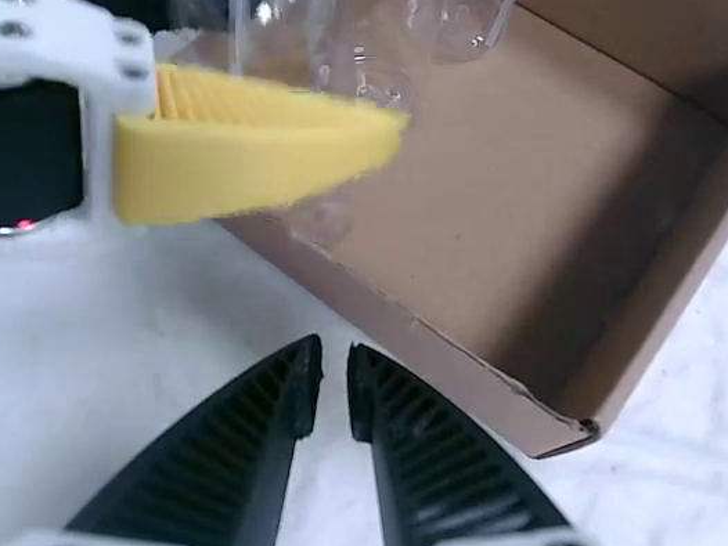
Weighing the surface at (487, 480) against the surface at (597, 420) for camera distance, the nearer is the surface at (487, 480).
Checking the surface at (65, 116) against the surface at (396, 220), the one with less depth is the surface at (65, 116).
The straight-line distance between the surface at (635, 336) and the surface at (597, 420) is 0.036 m.
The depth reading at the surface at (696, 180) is 0.253 m.
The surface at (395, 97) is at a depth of 0.262 m.
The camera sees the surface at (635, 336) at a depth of 0.174 m.
